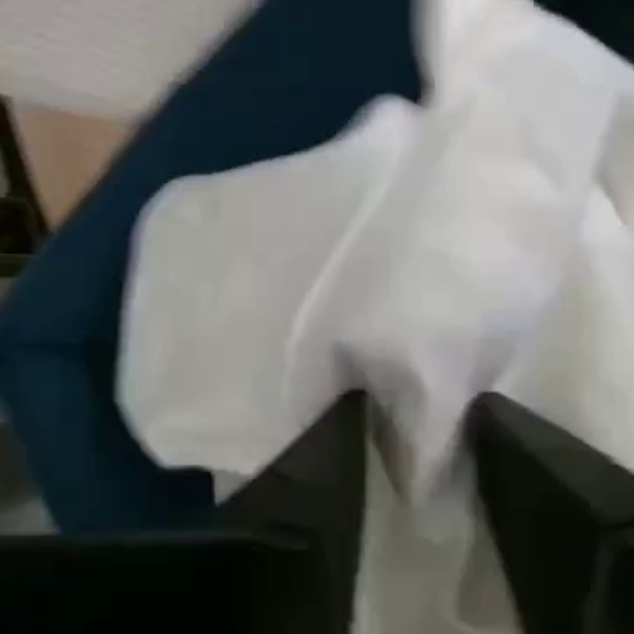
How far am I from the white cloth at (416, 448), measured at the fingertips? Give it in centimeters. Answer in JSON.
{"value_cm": 0.7}

